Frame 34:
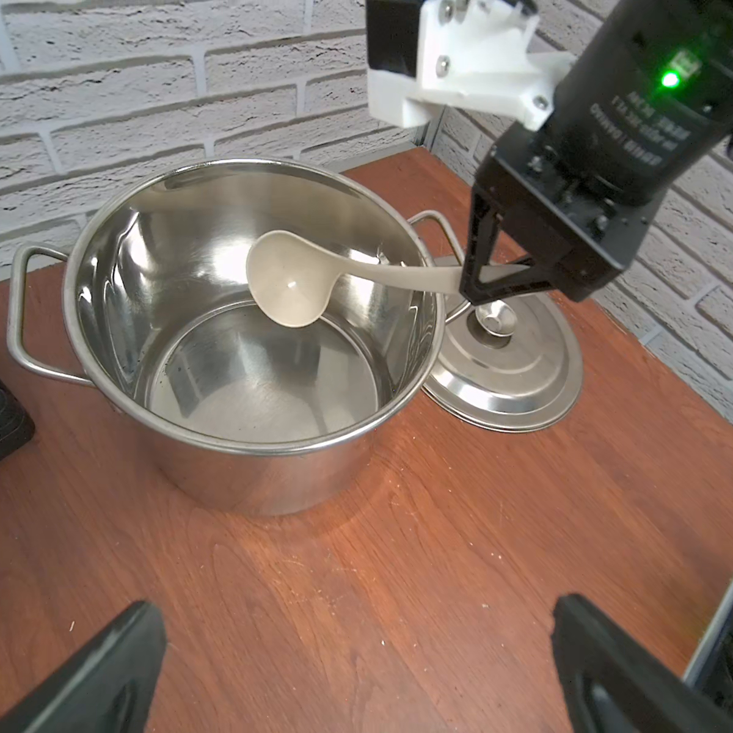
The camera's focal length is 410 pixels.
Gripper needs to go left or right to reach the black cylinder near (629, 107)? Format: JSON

{"result": "right"}

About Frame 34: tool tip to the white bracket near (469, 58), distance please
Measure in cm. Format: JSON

{"result_cm": 20.0}

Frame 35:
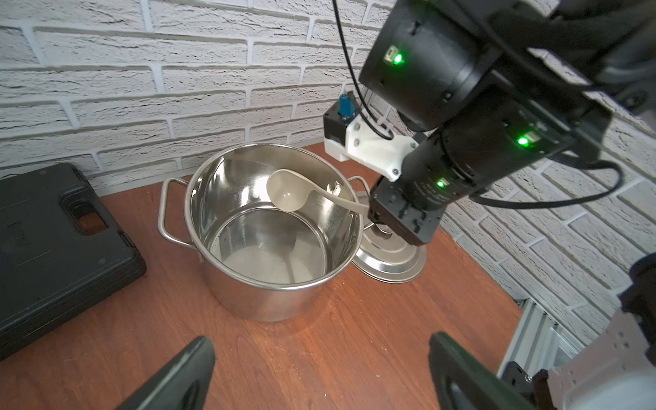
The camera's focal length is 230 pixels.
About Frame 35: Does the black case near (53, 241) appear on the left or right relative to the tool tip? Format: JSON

{"result": "left"}

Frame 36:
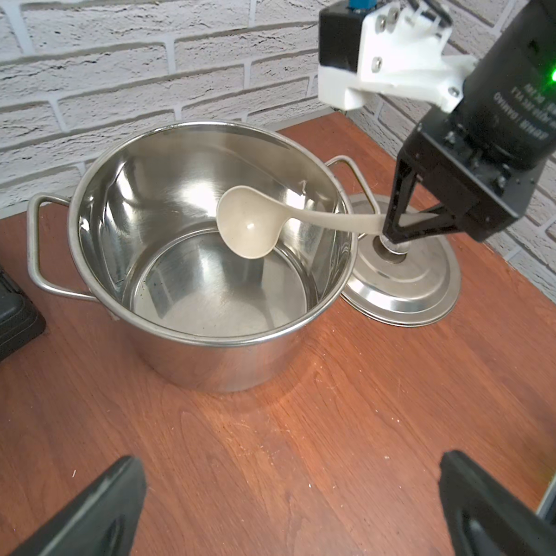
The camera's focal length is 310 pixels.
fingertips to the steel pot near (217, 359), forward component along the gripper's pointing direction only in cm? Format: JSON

{"result_cm": 15.5}

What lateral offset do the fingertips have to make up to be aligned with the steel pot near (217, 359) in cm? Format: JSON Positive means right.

{"right_cm": -6.7}

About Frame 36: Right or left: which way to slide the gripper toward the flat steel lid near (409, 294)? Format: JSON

{"result": "right"}

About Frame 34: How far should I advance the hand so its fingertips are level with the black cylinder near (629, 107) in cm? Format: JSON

{"result_cm": 10.4}

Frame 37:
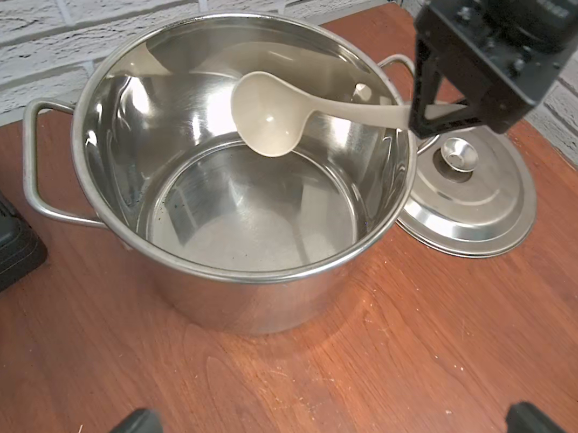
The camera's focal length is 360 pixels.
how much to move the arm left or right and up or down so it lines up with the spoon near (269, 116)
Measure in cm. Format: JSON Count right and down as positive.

{"right_cm": -6.3, "down_cm": -0.8}

